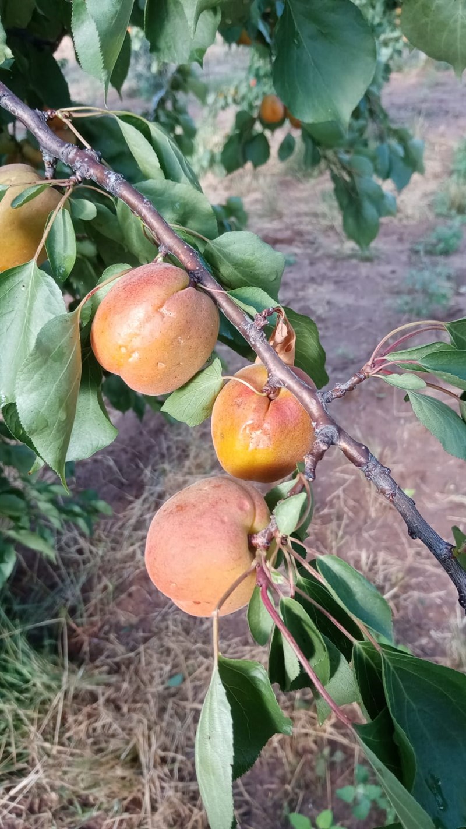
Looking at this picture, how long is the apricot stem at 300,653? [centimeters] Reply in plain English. The span of the apricot stem at 300,653 along its longest direction is 6cm.
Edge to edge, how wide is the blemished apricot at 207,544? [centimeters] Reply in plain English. A grasp on the blemished apricot at 207,544 requires a jaw opening of about 5cm.
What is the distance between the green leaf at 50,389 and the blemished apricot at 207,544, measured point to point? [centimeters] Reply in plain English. Measured point to point, the green leaf at 50,389 and the blemished apricot at 207,544 are 9cm apart.
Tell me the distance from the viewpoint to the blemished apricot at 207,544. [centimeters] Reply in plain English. The range from the camera to the blemished apricot at 207,544 is 29cm.
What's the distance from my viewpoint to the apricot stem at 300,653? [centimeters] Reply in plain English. The camera depth at the apricot stem at 300,653 is 26cm.
